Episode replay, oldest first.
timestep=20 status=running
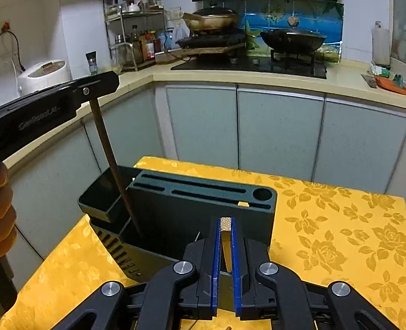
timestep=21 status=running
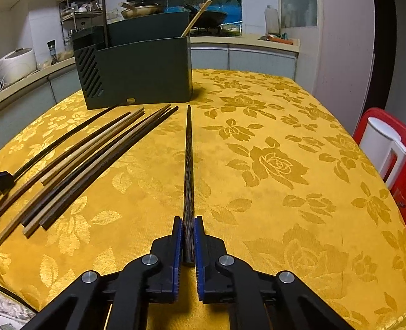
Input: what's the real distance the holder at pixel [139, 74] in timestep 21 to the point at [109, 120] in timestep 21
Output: Around 3.6 inches.
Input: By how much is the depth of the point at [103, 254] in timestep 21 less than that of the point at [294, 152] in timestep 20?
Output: 33.7 inches.
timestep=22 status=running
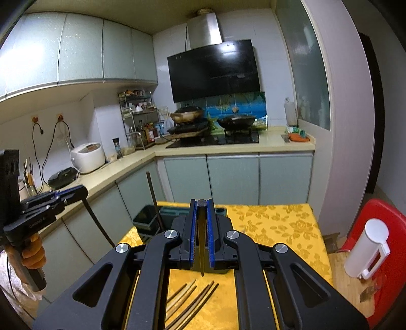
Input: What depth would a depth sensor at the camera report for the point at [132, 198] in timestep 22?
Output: Around 39.4 inches.
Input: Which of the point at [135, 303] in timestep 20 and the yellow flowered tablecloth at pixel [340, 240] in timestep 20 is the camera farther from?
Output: The yellow flowered tablecloth at pixel [340, 240] in timestep 20.
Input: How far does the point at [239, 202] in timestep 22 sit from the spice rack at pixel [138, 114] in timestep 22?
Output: Around 48.8 inches.
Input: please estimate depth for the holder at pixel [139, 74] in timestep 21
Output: Around 11.3 inches.
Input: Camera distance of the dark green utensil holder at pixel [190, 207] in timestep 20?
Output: Around 8.9 inches.
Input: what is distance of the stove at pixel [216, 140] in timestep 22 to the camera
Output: Around 49.3 inches.
